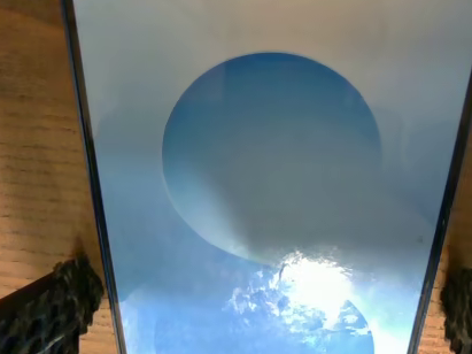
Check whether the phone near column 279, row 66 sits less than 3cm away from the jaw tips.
no
